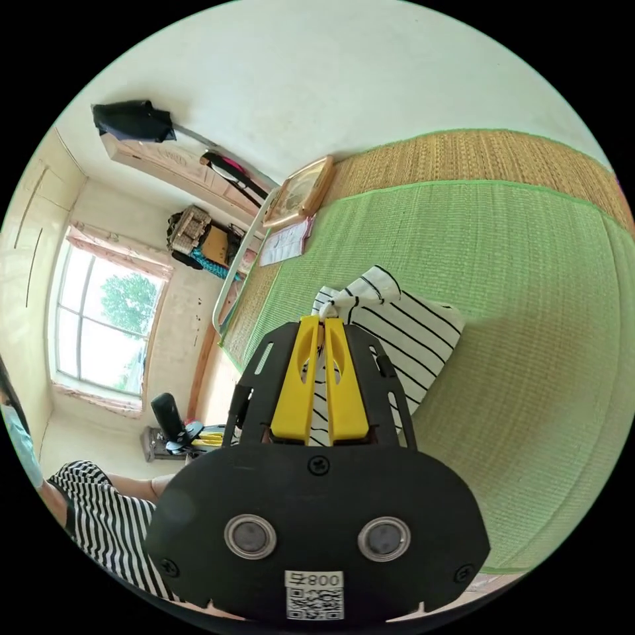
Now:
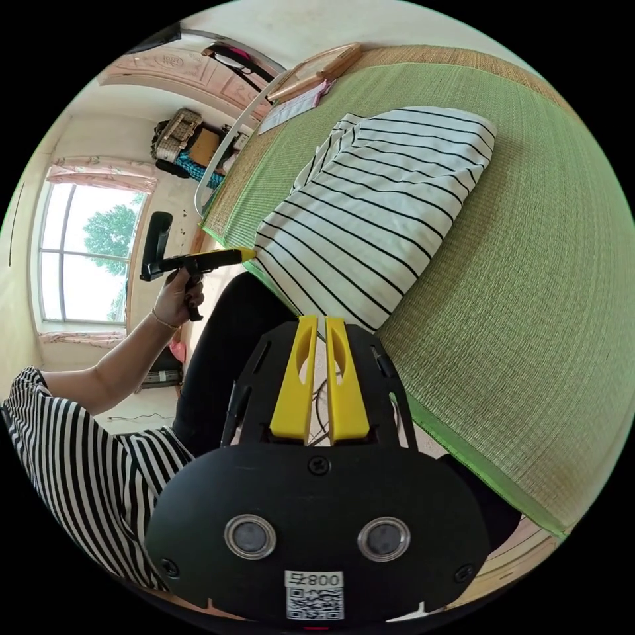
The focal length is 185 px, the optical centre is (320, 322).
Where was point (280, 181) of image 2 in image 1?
hidden
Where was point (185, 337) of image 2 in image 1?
[200, 416]
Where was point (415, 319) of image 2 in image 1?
hidden
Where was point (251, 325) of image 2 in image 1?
hidden
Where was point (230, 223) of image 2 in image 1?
[247, 359]
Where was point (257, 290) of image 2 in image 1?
hidden
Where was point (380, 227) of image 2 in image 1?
hidden
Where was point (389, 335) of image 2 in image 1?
hidden
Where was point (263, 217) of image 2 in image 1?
hidden
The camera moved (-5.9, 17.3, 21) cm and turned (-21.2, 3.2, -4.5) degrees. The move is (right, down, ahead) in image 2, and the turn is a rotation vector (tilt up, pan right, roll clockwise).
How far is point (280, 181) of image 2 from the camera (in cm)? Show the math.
Same point in image 1: hidden, so can't triangulate
Estimated depth ≈ 38.5 cm
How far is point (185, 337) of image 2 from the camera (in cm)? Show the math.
Same point in image 1: (200, 416)
Lens distortion: too large to triangulate
Estimated depth ≈ 276.3 cm
